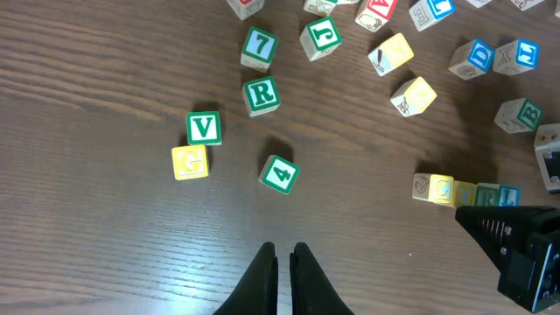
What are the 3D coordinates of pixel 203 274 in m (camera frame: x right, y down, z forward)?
(-0.082, 0.121, 0.294)

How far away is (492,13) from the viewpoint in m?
0.365

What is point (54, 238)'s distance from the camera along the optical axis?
26.9cm

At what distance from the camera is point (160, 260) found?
0.287 metres

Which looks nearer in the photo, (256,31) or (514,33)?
(256,31)

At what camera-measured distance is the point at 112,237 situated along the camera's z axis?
0.279 m

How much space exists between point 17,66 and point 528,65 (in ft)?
1.805

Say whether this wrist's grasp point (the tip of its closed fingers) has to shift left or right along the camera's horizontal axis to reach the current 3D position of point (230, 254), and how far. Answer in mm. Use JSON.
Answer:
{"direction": "left", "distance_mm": 53}

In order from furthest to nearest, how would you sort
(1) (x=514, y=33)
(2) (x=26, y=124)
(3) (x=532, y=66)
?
(1) (x=514, y=33) > (3) (x=532, y=66) > (2) (x=26, y=124)

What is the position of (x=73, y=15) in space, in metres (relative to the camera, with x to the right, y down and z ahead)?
(-0.204, -0.140, 0.276)

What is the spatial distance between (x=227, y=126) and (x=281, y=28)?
0.124m

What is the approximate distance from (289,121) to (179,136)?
116 mm

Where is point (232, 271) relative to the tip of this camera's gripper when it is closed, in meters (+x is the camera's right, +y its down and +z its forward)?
(-0.052, 0.087, 0.204)

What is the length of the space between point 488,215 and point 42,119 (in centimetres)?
43.9

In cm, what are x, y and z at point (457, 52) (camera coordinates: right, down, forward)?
(21.5, -12.9, 34.6)

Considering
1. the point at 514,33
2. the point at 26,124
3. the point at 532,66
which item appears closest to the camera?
the point at 26,124

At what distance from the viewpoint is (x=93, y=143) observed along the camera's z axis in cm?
27.7

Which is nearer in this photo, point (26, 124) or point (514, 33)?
point (26, 124)

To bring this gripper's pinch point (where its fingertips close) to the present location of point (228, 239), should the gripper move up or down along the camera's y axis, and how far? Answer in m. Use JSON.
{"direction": "down", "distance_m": 0.052}

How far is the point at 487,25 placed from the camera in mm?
364

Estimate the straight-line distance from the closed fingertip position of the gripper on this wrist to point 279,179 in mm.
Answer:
185

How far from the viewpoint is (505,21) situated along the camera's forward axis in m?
0.369

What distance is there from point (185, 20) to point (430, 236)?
374 mm

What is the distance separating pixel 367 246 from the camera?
0.328 metres

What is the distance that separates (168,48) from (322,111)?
17.6 centimetres

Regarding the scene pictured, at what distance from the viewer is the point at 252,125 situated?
0.306 meters

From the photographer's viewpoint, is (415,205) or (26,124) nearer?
(26,124)
